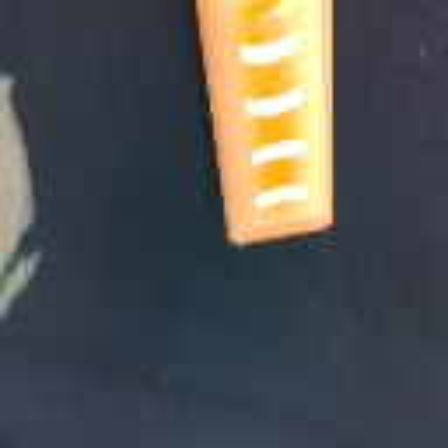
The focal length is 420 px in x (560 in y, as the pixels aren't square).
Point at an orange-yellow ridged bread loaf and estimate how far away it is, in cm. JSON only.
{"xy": [271, 64], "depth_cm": 14.2}
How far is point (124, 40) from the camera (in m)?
0.162
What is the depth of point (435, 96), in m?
0.171
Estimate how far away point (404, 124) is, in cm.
17.5
